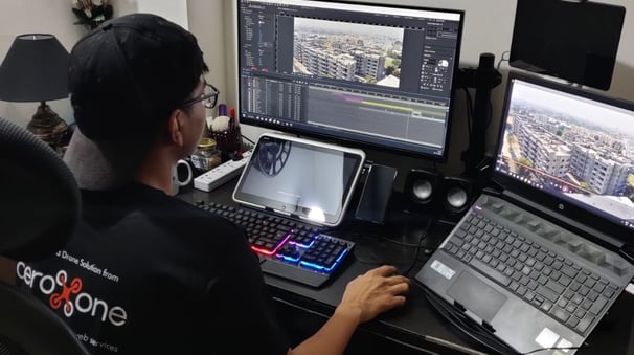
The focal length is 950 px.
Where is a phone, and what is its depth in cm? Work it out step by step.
Location: (376, 194)
Edges: (367, 220), (385, 165)
Apparent size = √((385 − 367)² + (220 − 165)²) = 58 px
Physical size ≈ 12.6 cm
Depth = focal length × physical size ÷ apparent size = 950 × 12.6 ÷ 58 = 206.4 cm
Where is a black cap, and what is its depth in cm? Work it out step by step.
Location: (132, 75)
Edges: (74, 116), (190, 34)
Apparent size = √((190 − 74)² + (116 − 34)²) = 142 px
Physical size ≈ 23.1 cm
Depth = focal length × physical size ÷ apparent size = 950 × 23.1 ÷ 142 = 154.5 cm
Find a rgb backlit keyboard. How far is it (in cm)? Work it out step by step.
Location: (288, 244)
Edges: (199, 204), (337, 267)
Apparent size = √((337 − 199)² + (267 − 204)²) = 152 px
Physical size ≈ 31.3 cm
Depth = focal length × physical size ÷ apparent size = 950 × 31.3 ÷ 152 = 195.6 cm
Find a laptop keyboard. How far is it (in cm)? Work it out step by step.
Location: (533, 272)
Edges: (455, 230), (606, 308)
Apparent size = √((606 − 455)² + (308 − 230)²) = 170 px
Physical size ≈ 31.9 cm
Depth = focal length × physical size ÷ apparent size = 950 × 31.9 ÷ 170 = 178.3 cm
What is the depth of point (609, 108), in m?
1.74
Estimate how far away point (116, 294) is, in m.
1.53
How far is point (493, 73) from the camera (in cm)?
203.5
